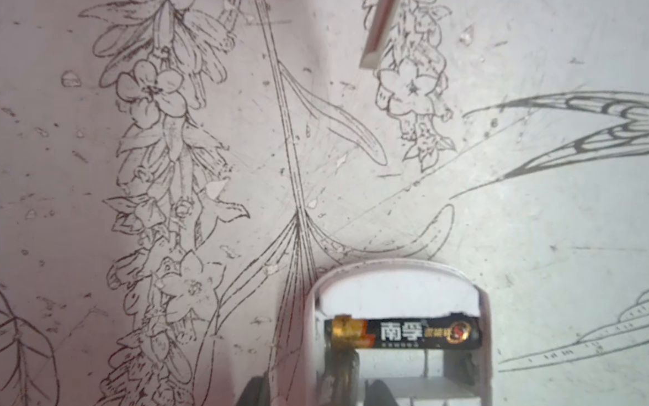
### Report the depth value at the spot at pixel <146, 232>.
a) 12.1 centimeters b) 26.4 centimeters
a

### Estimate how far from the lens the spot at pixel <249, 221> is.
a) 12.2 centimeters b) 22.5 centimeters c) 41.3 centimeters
a

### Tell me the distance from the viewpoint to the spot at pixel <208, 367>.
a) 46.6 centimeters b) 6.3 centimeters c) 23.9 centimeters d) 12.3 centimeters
d

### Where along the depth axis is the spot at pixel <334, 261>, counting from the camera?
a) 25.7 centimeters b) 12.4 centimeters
b

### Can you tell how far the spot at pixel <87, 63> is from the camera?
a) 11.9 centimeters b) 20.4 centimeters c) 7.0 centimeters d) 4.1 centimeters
a

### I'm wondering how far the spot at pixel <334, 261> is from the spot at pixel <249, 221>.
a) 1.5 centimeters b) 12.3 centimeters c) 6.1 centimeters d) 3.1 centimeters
d

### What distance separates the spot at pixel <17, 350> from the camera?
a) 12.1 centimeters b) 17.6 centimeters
a

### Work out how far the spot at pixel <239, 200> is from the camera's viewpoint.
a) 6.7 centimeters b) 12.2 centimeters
b

